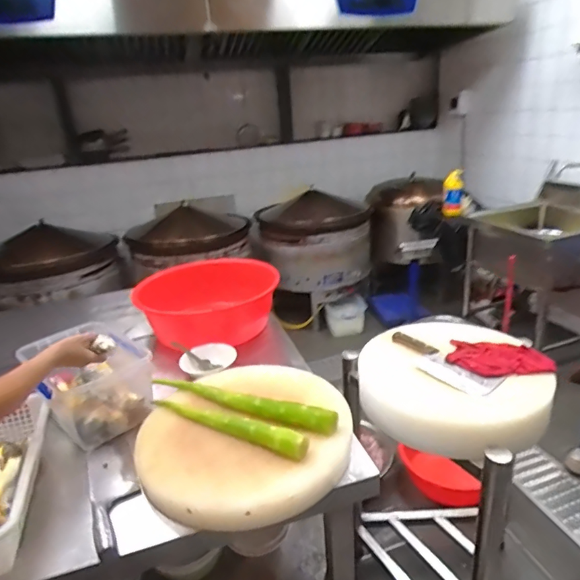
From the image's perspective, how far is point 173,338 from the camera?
1.32 metres

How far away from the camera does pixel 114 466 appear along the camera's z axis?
91.7 centimetres

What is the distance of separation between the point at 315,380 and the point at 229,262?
0.69 metres

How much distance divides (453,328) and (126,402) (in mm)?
869

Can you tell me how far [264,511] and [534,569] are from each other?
118.2cm

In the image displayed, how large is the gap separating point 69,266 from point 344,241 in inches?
66.86

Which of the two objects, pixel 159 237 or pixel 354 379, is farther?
pixel 159 237

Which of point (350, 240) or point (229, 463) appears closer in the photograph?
point (229, 463)

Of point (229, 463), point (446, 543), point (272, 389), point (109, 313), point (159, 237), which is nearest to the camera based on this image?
point (229, 463)

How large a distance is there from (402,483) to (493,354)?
933mm

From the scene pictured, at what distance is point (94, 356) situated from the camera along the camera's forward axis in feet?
3.26

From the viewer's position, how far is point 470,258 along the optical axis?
8.798 ft

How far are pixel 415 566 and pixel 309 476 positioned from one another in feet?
2.87

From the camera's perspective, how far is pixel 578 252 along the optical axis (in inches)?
82.91

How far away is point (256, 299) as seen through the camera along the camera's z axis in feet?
4.32

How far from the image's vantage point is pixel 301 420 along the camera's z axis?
902mm

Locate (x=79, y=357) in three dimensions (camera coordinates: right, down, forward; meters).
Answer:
(-0.451, 0.145, 0.964)

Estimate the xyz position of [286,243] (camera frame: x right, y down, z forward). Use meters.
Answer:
(-0.020, -0.302, 2.949)

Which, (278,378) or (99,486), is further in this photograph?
(278,378)

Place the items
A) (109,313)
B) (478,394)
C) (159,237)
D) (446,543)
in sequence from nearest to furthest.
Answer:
1. (478,394)
2. (446,543)
3. (109,313)
4. (159,237)

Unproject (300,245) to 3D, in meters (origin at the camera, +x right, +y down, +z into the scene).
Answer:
(0.069, -0.295, 2.966)

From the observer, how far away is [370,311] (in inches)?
114.66

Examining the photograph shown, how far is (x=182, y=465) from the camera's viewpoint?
34.00 inches
